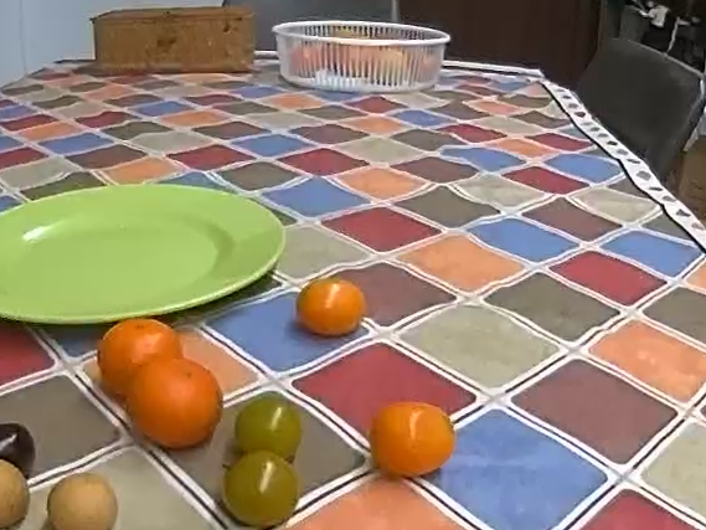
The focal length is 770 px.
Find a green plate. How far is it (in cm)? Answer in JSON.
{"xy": [98, 251], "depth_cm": 50.0}
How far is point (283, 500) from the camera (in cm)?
27.6
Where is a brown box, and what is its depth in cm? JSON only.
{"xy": [133, 39], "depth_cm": 112.0}
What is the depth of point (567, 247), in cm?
53.0
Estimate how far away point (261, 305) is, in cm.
44.2
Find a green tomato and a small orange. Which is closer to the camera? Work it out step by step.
Green tomato: pixel (263, 487), depth ≈ 27.5 cm
Small orange: pixel (133, 340), depth ≈ 34.3 cm
Depths: 27.5 < 34.3
Closer to the camera: green tomato
